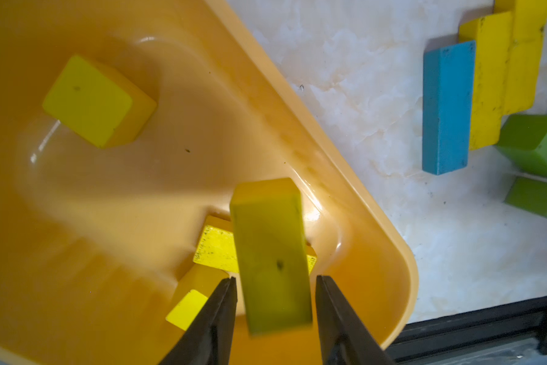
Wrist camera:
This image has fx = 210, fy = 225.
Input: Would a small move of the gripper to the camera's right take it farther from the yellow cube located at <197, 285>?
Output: yes
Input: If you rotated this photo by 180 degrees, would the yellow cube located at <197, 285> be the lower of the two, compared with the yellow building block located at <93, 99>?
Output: no
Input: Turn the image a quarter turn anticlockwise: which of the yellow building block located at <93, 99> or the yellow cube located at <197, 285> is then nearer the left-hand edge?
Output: the yellow building block
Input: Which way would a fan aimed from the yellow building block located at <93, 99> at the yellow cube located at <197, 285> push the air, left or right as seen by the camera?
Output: right
